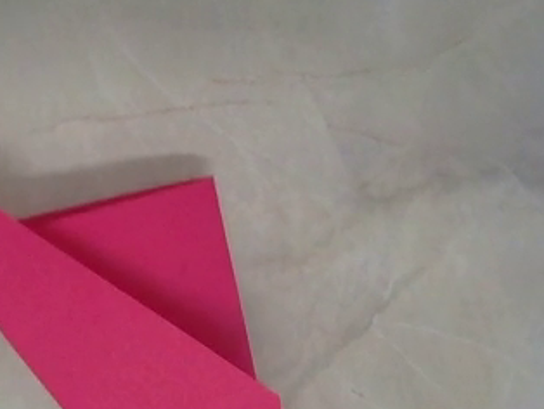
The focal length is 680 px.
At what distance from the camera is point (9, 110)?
0.178 m

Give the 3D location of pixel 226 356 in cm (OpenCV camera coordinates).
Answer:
(-1.3, 4.4, 19.6)

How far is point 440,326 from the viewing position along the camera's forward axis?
0.786 feet

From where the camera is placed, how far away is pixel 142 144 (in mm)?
194

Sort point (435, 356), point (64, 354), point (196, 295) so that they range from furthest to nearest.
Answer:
point (435, 356) → point (196, 295) → point (64, 354)

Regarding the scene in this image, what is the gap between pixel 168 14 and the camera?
19.5 cm

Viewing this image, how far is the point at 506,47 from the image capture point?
24.4cm

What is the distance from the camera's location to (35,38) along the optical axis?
18.0 centimetres

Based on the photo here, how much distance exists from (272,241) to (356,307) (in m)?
0.037

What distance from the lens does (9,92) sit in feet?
0.582

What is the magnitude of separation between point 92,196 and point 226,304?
0.049 metres

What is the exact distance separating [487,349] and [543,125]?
8.0 cm

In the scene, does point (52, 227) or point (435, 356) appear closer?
point (52, 227)

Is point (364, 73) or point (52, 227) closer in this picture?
point (52, 227)

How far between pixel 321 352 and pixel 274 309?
2.2 centimetres

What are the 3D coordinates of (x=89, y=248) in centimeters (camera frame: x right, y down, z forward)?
(-4.9, 1.2, 17.8)

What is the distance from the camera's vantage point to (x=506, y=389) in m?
0.253

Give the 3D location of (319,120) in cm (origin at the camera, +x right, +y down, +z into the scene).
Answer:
(1.4, -2.6, 21.7)

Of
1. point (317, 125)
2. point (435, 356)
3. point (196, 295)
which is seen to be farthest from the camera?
point (435, 356)

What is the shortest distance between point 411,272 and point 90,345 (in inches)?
4.41

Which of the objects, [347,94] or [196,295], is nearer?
[196,295]

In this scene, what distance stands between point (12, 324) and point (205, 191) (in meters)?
0.065

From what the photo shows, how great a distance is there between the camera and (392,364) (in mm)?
232
